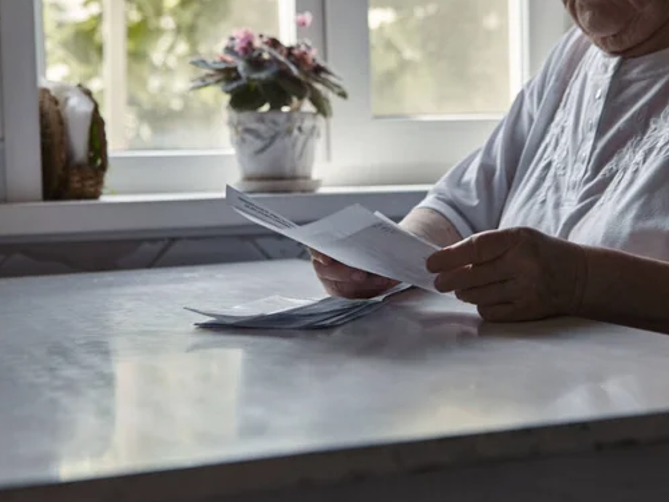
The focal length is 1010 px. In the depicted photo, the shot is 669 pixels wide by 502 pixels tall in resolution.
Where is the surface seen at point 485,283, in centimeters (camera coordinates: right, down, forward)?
(15, 3, 103)

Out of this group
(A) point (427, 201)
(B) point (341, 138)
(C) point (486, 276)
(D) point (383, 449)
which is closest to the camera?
(D) point (383, 449)

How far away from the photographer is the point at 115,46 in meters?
2.04

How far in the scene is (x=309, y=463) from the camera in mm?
553

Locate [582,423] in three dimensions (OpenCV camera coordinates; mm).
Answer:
(149, 104, 606)

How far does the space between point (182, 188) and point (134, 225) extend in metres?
0.28

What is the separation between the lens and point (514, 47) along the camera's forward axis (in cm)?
225

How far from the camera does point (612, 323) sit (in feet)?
3.52

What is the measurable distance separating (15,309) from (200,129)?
0.91 meters

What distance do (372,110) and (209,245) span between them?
526 mm

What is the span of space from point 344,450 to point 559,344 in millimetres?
385

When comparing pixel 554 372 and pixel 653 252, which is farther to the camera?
pixel 653 252

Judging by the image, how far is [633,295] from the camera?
107cm

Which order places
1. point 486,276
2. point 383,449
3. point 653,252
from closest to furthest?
point 383,449 → point 486,276 → point 653,252

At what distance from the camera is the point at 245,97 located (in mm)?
1821

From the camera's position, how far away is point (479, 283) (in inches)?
40.8

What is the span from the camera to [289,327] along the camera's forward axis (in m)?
1.01

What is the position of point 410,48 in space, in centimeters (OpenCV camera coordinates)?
(16, -44, 218)

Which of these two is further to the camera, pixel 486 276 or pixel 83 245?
pixel 83 245

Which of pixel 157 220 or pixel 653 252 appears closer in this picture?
pixel 653 252

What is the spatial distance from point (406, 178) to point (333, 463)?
1617mm

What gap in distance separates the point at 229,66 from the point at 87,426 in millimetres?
1279

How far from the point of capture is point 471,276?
40.9 inches
